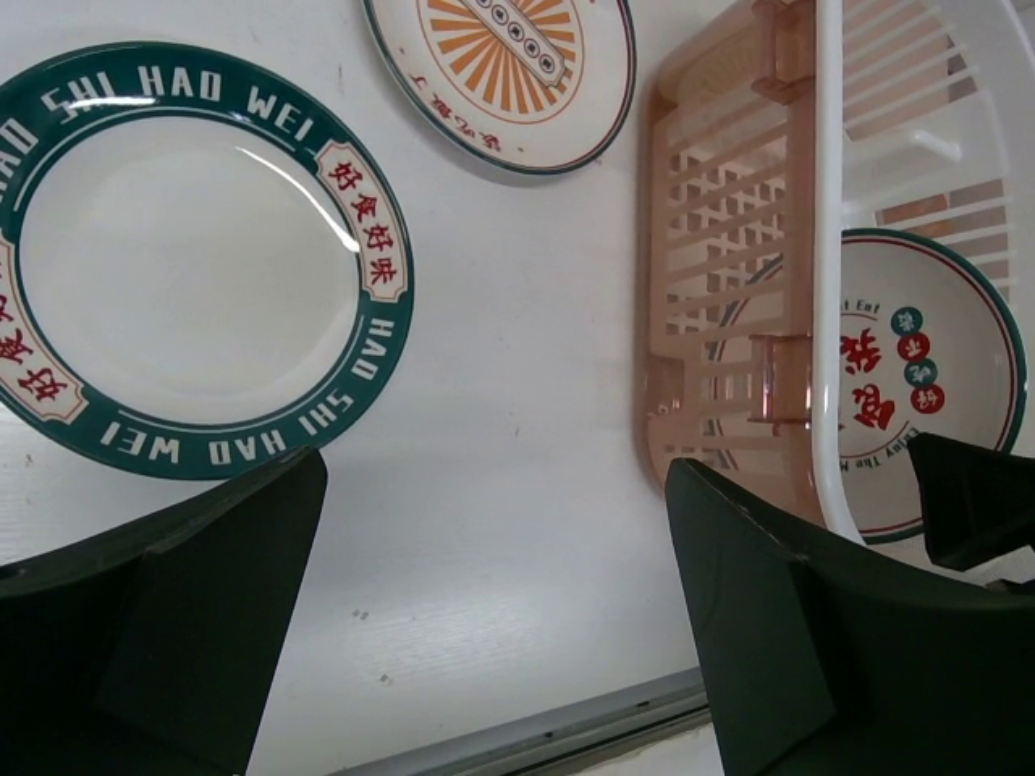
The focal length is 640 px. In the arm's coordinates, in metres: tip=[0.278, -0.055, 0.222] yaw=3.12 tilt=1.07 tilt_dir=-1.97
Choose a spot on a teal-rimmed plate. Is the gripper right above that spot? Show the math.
Teal-rimmed plate: pixel (178, 259)
Spot straight below the gripper: (282, 449)
Gap right in the image ≈ -0.052 m
Gap up in the image ≈ 0.088 m
Image right, in the arm's axes = (cos(yaw), sin(yaw)) = (cos(3.12), sin(3.12)) = (-1.000, 0.022)
Image up, in the arm's axes = (-sin(yaw), cos(yaw)) = (-0.022, -1.000)
Move = gap right * image right + gap up * image up = -0.052 * (-1.000, 0.022) + 0.088 * (-0.022, -1.000) = (0.050, -0.089) m
New position = tip + move = (0.278, -0.055) + (0.050, -0.089) = (0.328, -0.144) m
Distance to move = sqrt(0.050^2 + (-0.089)^2) = 0.102 m
Lined up (within 0.02 m)? 0.102 >= 0.02, so no
